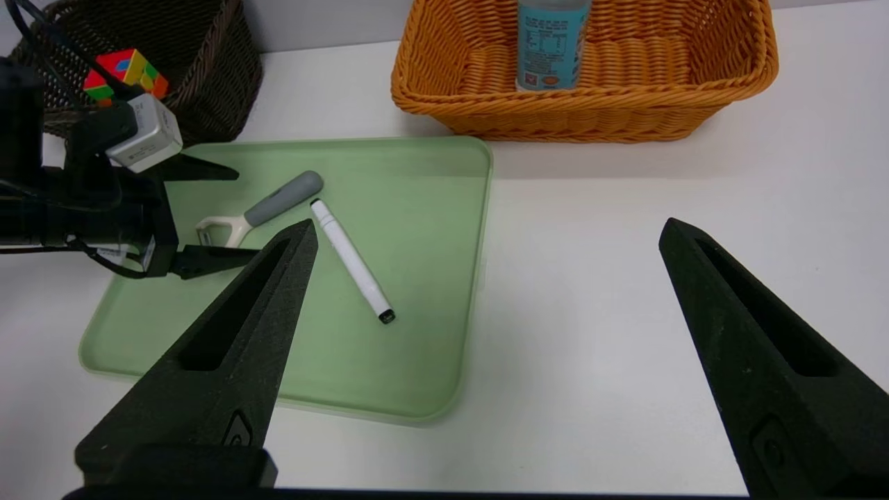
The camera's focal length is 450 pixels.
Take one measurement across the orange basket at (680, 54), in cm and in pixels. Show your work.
Actual span ≈ 29.4 cm
Edges: (393, 71), (776, 71)
Span in pixels = 776 − 393 = 383 px
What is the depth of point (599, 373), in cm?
32.8
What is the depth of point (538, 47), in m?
0.375
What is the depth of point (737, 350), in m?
0.084
